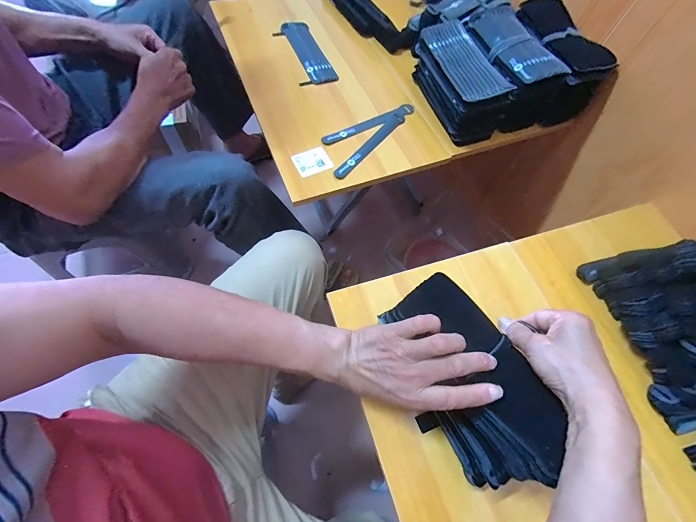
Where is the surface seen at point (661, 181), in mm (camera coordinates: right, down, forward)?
(537, -137, 546)

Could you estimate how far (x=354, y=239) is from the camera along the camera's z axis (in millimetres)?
1078

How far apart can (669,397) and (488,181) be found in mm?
694

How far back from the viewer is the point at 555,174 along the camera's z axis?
0.87 meters

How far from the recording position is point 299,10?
781 mm

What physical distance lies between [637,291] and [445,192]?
0.65 metres

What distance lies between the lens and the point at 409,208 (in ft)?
3.43

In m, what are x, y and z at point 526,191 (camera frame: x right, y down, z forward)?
(0.518, -0.200, 0.926)

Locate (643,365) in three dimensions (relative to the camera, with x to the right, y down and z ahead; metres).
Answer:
(0.395, 0.140, 0.426)

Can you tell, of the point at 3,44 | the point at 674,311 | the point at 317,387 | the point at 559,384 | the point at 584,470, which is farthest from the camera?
the point at 317,387

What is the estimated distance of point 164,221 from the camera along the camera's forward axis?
1.804 feet

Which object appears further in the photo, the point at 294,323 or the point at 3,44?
the point at 3,44

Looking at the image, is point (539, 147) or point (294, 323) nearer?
point (294, 323)

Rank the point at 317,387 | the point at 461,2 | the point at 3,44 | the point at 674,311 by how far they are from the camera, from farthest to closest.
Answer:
1. the point at 317,387
2. the point at 461,2
3. the point at 3,44
4. the point at 674,311

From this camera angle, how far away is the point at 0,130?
0.37m

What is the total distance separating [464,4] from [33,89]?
84.1 centimetres

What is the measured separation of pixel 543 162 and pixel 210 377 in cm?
94.9

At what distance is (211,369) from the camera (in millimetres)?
429

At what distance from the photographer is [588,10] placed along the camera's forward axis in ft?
1.90

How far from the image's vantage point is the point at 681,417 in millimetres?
387

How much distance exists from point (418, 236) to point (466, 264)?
2.002ft

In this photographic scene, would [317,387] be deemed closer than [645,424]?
No

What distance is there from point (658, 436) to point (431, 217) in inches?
29.74
